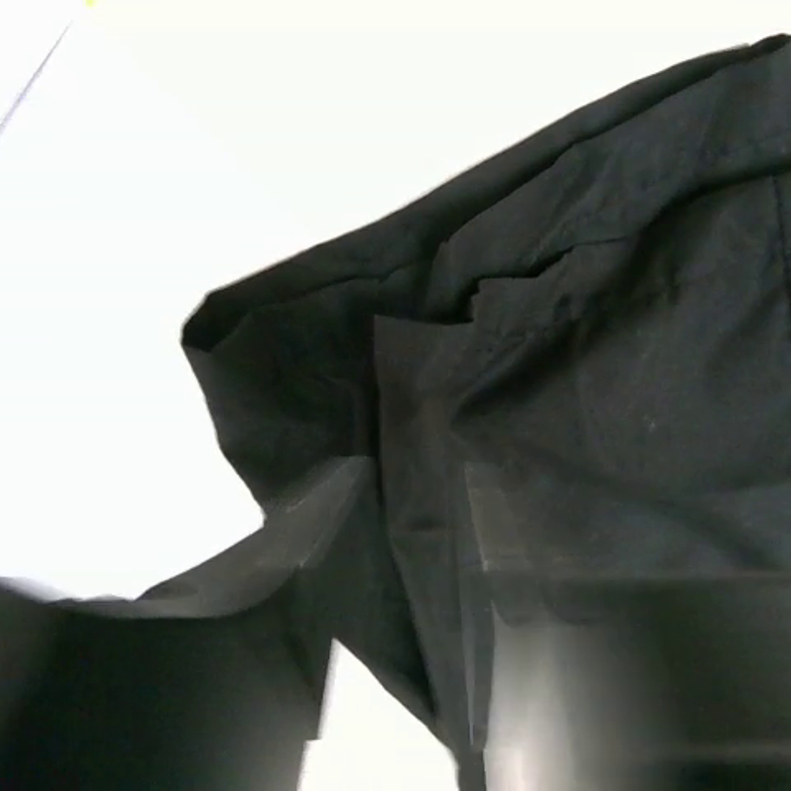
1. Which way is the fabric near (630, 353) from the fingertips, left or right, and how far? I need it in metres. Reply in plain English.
0.065 m right, roughly.
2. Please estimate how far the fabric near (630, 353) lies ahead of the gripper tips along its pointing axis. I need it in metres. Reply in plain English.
Roughly 0.057 m ahead of the tips.
